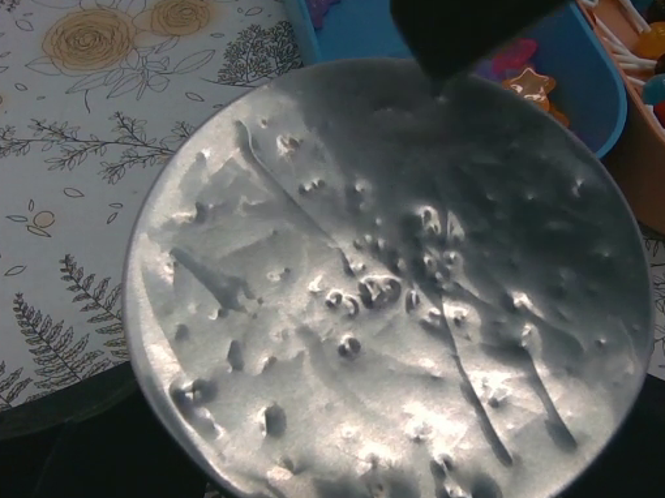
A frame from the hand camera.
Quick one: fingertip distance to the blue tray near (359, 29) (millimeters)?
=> The fingertips are 153 millimetres from the blue tray near (359, 29).
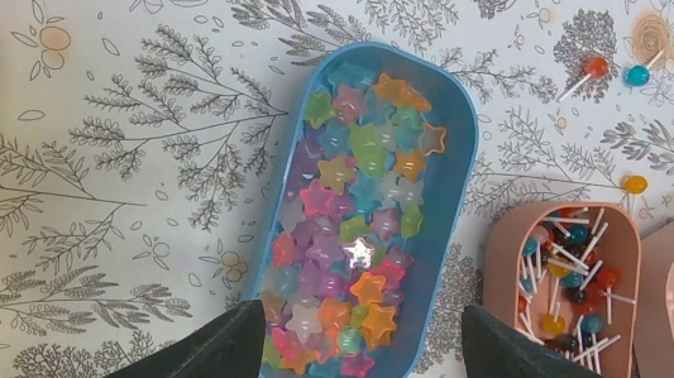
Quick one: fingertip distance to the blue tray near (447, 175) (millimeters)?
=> The fingertips are 167 millimetres from the blue tray near (447, 175).
